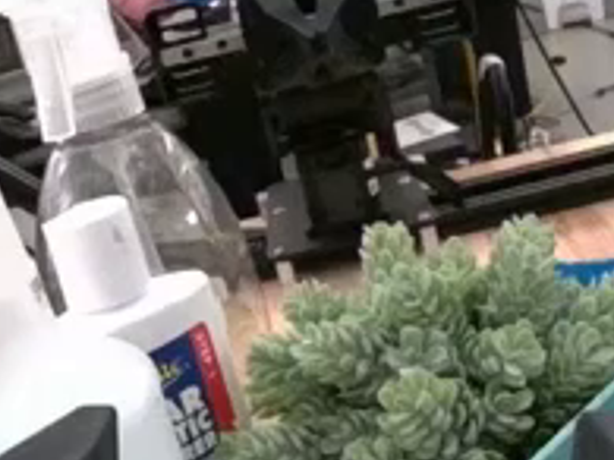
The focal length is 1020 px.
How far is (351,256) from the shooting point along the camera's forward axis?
0.757m

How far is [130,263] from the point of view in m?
0.306

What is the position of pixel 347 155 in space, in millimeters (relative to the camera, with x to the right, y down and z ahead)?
(28, -53, 753)

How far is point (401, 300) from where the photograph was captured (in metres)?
0.303

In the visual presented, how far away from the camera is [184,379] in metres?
0.300

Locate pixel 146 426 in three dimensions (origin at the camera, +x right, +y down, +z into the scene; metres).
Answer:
(-0.037, 0.045, 0.232)

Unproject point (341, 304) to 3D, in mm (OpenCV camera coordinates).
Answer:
(10, 24, 326)

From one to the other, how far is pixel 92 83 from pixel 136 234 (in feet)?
0.187

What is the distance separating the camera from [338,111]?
73.8 centimetres

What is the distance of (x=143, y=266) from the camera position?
31.1cm

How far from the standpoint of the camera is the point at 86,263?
0.983 ft

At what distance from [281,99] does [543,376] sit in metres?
0.473

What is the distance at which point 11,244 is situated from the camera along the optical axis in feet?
0.748

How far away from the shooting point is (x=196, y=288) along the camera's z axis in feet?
1.030
